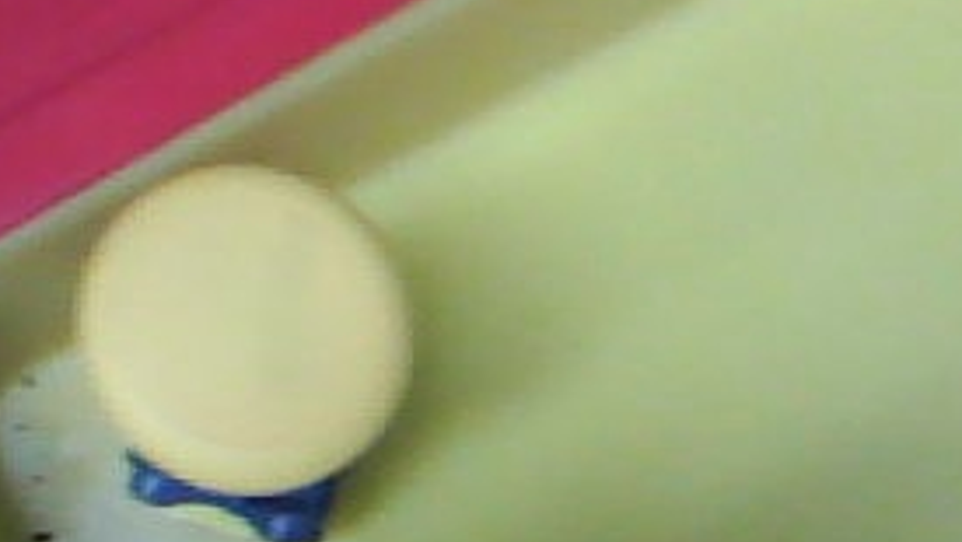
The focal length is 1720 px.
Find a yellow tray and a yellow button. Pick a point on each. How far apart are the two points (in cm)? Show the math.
Yellow tray: at (928, 222), depth ≈ 28.0 cm
Yellow button: at (243, 326), depth ≈ 19.7 cm
Difference in the image plane ≈ 10.9 cm
Depth difference = 28.0 - 19.7 = 8.3 cm
Total distance = sqrt(difference in the image plane^2 + depth difference^2) = sqrt(10.9^2 + 8.3^2) = 13.7 cm
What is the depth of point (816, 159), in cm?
28.1
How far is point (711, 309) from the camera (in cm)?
27.7
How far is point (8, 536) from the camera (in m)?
0.264
